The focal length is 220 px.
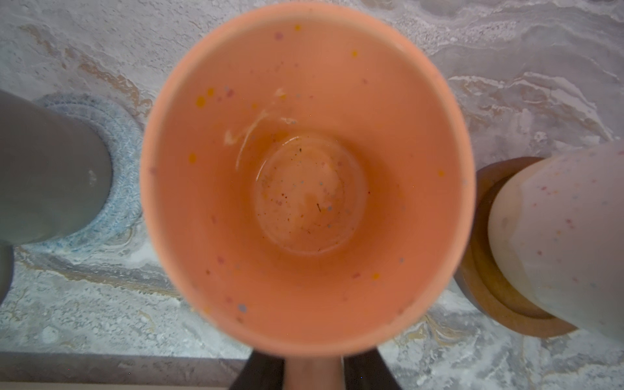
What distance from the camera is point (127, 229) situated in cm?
15.0

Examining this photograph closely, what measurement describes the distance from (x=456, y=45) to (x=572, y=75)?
0.092m

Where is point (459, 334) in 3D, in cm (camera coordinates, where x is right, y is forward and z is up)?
(10.0, 15.0, -9.3)

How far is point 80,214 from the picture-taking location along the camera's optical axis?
134 millimetres

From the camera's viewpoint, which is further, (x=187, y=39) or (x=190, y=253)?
(x=187, y=39)

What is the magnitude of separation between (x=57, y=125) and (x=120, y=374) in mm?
148

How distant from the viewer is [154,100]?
15.8 cm

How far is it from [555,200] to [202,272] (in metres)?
0.156

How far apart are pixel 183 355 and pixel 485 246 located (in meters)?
0.211

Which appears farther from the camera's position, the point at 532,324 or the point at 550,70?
the point at 550,70

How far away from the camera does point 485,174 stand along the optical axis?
15.0 centimetres

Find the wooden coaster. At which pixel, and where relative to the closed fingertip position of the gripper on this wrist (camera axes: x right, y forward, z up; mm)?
(486,296), offset (113, 48, -15)

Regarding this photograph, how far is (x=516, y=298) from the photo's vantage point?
144 millimetres

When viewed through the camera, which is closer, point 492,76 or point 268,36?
point 268,36

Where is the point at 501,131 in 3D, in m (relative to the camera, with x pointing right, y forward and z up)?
(0.139, 0.163, 0.041)

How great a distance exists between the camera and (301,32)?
6.6 centimetres

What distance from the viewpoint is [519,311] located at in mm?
143

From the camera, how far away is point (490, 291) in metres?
0.143
